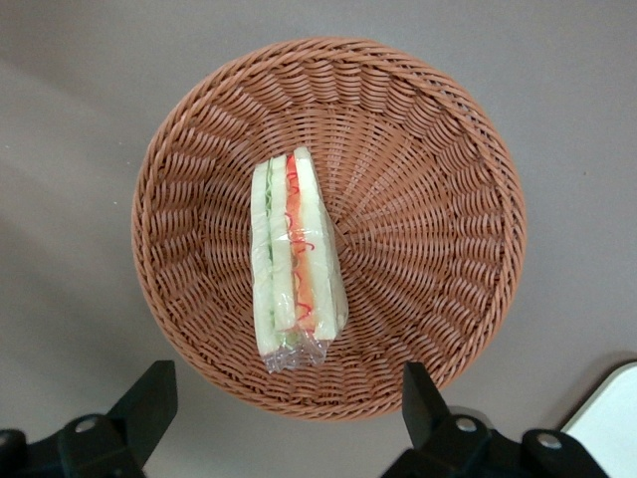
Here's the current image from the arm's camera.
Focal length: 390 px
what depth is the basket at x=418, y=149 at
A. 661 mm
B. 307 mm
B.
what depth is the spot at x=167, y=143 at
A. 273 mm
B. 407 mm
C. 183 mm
A.
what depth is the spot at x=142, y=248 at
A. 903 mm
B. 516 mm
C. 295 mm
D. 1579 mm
C.
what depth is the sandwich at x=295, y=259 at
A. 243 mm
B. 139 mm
A.
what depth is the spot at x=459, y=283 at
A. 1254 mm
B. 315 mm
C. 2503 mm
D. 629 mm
B.
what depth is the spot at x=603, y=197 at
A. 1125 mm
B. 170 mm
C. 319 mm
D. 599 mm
C.
